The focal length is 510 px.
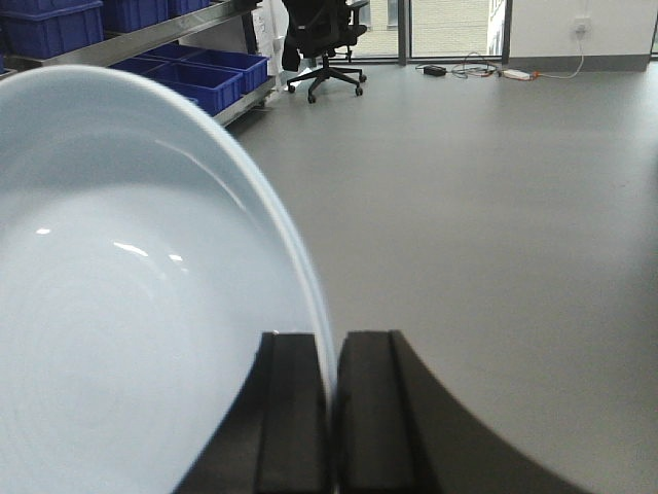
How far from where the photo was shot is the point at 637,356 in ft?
4.440

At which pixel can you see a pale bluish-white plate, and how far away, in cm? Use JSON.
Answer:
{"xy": [134, 309], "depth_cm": 15.7}

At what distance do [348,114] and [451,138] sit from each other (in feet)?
2.669

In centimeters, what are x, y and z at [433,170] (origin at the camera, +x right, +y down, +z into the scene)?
(50.8, -28.9, 246.6)

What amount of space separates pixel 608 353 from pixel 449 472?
4.992 ft

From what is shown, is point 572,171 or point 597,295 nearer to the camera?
point 597,295

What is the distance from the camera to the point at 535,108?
304.0cm

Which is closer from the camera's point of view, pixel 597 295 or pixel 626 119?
pixel 597 295

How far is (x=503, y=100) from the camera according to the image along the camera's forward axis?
3231 mm

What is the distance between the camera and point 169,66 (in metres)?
3.107

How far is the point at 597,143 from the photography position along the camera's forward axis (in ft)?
8.248

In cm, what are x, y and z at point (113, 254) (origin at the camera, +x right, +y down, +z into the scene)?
(-6.7, 0.8, 16.1)

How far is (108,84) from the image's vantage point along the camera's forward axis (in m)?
0.140

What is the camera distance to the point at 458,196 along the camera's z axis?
221.4 centimetres

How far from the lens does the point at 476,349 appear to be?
1433mm

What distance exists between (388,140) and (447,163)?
46.1 centimetres

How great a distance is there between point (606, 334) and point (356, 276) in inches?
30.44

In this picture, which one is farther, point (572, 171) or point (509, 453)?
point (572, 171)
